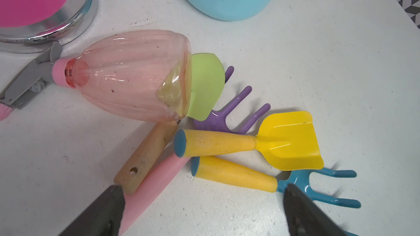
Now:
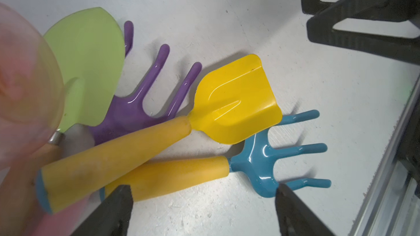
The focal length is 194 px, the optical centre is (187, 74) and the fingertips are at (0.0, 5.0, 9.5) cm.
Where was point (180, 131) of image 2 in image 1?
[250, 143]
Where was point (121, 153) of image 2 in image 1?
[218, 140]
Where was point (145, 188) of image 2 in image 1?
[217, 172]
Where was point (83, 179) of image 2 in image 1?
[200, 144]
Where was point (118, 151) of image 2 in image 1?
[217, 138]
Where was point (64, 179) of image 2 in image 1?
[193, 138]
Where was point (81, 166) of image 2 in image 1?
[201, 136]
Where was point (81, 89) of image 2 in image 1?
[195, 96]
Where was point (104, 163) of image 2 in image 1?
[210, 140]
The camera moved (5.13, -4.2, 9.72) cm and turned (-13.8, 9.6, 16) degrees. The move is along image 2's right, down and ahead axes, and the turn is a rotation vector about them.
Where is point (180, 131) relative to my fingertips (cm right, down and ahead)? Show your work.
In image 1: (250, 143)
Lens distortion: small
With the camera's turn undone = (250, 143) rotated by (13.8, -9.6, -16) degrees = (223, 79)
Disparity in y = 79 − 131 = -52 px
Pixels from centre = 79 − 74 = 5 px
Depth = (focal length × move down − pixels from centre × move ahead) / disparity = (194 × (-4.2) − 5 × 9.72) / (-52) = (-814.8 − 48.6) / (-52) = -863.4 / (-52) = 16.6 cm
Right of the camera ≈ -0.6 cm
Down from the camera ≈ 4.5 cm
From the fingertips = (right, down, depth) − fingertips = (-0.6, 4.5, 16.6) − (0.0, 5.0, 9.5) = (-0.6, -0.5, 7.1) cm
Between the fingers? no
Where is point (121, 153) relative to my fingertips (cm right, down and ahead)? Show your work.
In image 1: (218, 140)
Lens distortion: small
With the camera's turn undone = (218, 140) rotated by (13.8, -9.6, -16) degrees = (194, 85)
Disparity in x = 194 − 121 = 73 px
Pixels from centre = 194 − 187 = 7 px
Depth = (focal length × move right − pixels from centre × move ahead) / disparity = (194 × 5.13 − 7 × 9.72) / 73 = (995.22 − 68.04) / 73 = 927.18 / 73 = 12.7 cm
Right of the camera ≈ -4.3 cm
Down from the camera ≈ 4.9 cm
From the fingertips = (right, down, depth) − fingertips = (-4.3, 4.9, 12.7) − (0.0, 5.0, 9.5) = (-4.3, -0.1, 3.2) cm
Between the fingers? no
